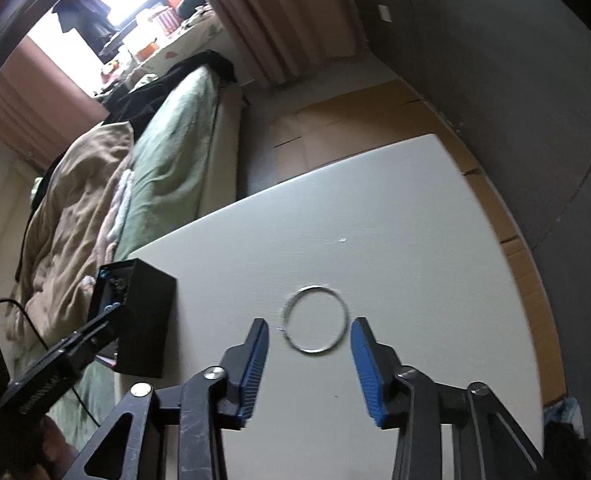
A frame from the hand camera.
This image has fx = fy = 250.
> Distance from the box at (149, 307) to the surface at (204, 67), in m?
1.078 metres.
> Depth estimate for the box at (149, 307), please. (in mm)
216 millimetres.
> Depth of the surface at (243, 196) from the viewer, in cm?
96.5 centimetres.
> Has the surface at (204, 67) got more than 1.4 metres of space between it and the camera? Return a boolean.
False
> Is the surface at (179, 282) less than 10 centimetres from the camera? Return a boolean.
False
